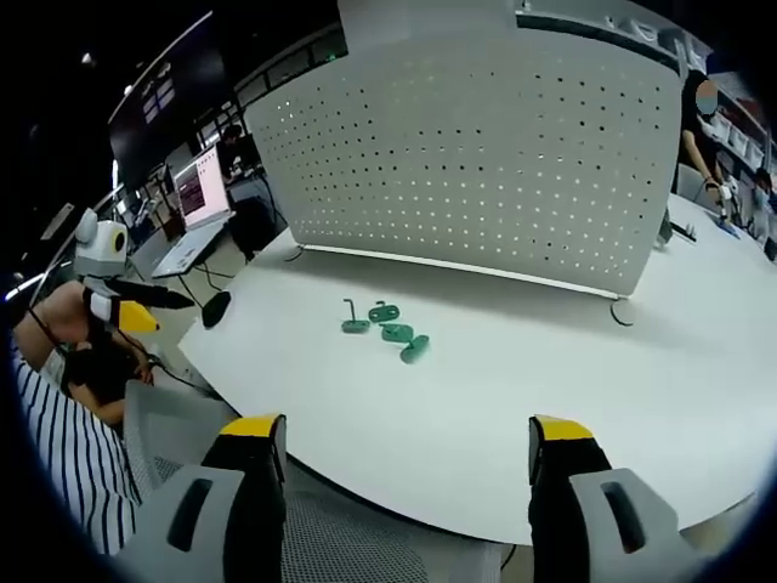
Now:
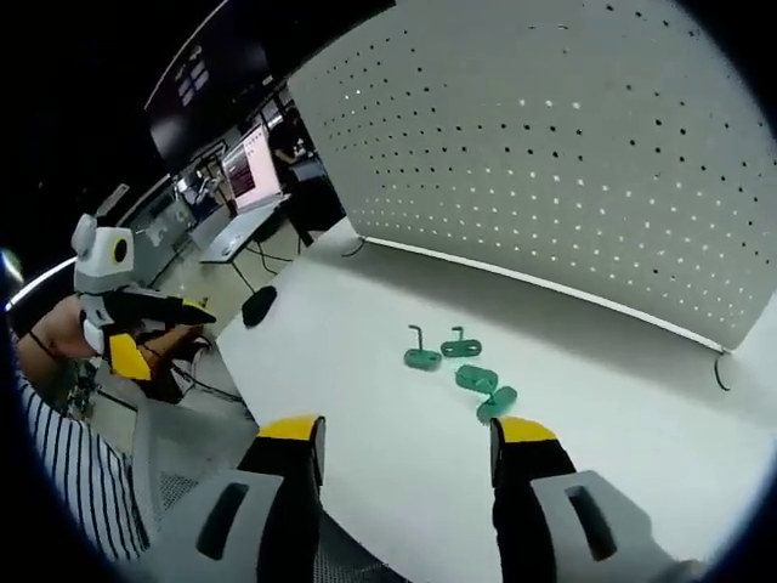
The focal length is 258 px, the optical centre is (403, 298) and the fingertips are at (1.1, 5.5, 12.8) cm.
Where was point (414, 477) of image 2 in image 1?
[359, 413]
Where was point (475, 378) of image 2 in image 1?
[396, 332]
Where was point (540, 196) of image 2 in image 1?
[453, 199]
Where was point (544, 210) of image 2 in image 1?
[456, 209]
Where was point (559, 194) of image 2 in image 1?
[468, 196]
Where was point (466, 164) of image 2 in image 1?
[392, 179]
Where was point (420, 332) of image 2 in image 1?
[352, 303]
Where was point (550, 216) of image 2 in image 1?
[461, 213]
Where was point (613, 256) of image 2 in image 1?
[514, 238]
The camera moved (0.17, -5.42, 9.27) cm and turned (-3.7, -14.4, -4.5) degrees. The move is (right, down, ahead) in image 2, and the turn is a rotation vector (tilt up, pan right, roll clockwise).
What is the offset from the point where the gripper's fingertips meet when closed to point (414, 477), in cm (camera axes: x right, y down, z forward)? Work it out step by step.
Same point in image 1: (359, 413)
Lens distortion: too large to triangulate
Depth ≈ 20.1 cm
Right of the camera ≈ 1.0 cm
Down from the camera ≈ 17.1 cm
From the fingertips = (right, down, depth) - fingertips = (1.0, 17.1, 20.1) - (1.1, 5.5, 12.8) = (-0.1, 11.6, 7.3) cm
Would closing now pinch that exact spot? no
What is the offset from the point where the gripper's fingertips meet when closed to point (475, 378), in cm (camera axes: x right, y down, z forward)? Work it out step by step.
Same point in image 1: (396, 332)
Lens distortion: too large to triangulate
Depth ≈ 24.8 cm
Right of the camera ≈ 7.3 cm
Down from the camera ≈ 8.2 cm
From the fingertips = (right, down, depth) - fingertips = (7.3, 8.2, 24.8) - (1.1, 5.5, 12.8) = (6.2, 2.7, 12.0) cm
Would closing now pinch that exact spot? no
